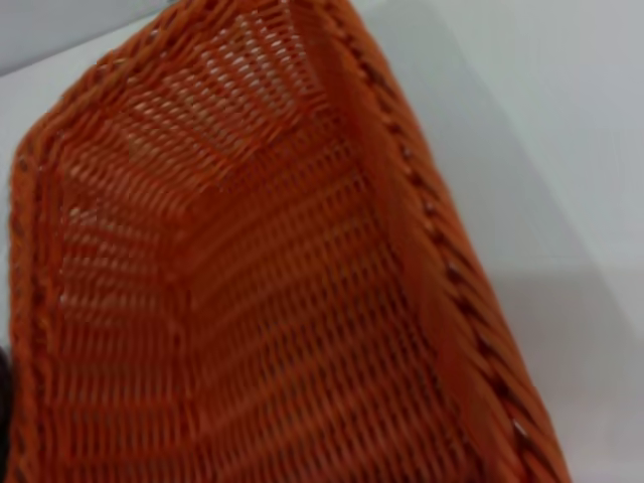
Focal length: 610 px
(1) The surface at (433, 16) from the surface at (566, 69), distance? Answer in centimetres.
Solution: 9.3 centimetres or so.
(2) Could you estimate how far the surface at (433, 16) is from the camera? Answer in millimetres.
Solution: Its depth is about 357 millimetres.
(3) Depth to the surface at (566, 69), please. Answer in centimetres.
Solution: Estimated at 29.9 centimetres.
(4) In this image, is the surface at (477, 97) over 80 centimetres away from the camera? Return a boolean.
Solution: False
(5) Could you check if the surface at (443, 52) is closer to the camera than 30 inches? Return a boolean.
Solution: True
